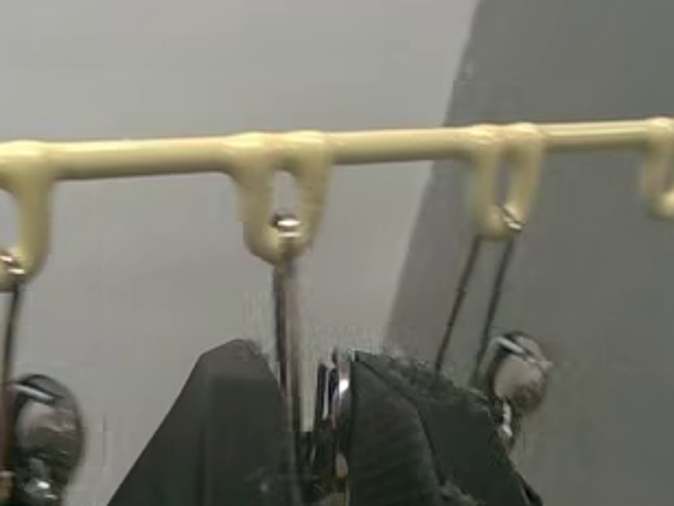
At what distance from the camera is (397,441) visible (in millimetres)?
81

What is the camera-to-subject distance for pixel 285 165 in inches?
4.61

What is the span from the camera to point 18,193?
113mm

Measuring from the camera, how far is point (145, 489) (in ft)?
0.231

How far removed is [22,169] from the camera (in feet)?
0.355

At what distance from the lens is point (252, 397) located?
0.267 feet

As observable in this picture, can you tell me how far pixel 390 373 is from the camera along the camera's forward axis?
0.092 metres

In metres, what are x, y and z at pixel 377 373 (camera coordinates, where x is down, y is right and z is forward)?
(0.013, 0.004, 0.093)

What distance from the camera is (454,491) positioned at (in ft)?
0.238

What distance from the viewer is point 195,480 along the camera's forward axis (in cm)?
6.9
